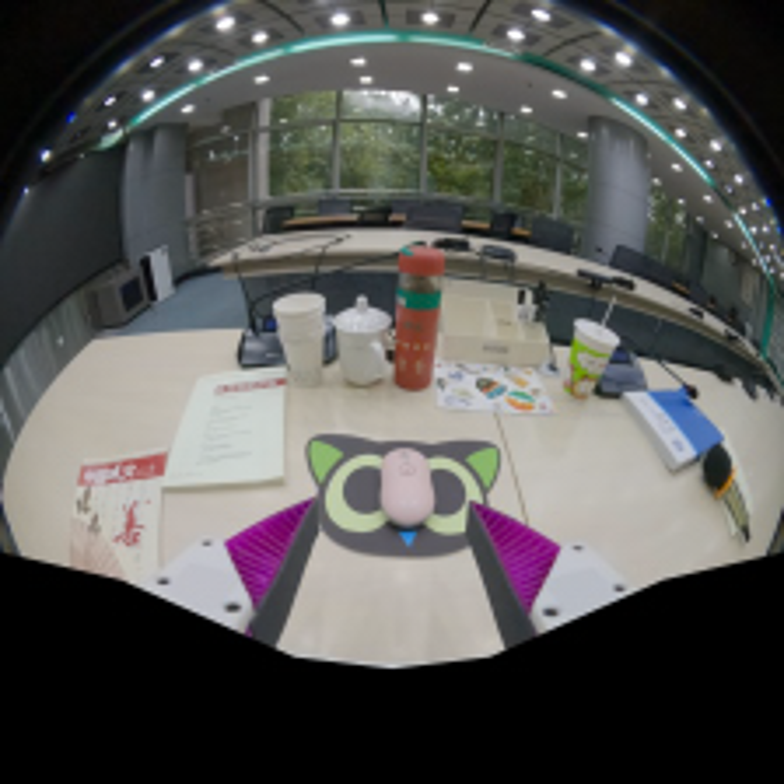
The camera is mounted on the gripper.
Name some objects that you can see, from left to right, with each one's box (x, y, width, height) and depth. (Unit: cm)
- white paper document: [164, 368, 123, 118], 40.5 cm
- white lidded mug: [273, 294, 53, 94], 41.8 cm
- white paper cup: [273, 294, 53, 42], 41.3 cm
- white paper cup: [280, 329, 42, 59], 46.7 cm
- cat-shaped mouse pad: [304, 434, 196, 122], 36.5 cm
- white lidded mug: [336, 294, 56, 91], 43.3 cm
- pink computer mouse: [382, 448, 52, 80], 29.6 cm
- red bottle: [396, 245, 48, 147], 38.7 cm
- sticker sheet: [434, 360, 119, 56], 51.2 cm
- beige storage box: [441, 294, 109, 74], 57.3 cm
- white paper cup: [564, 318, 56, 81], 41.5 cm

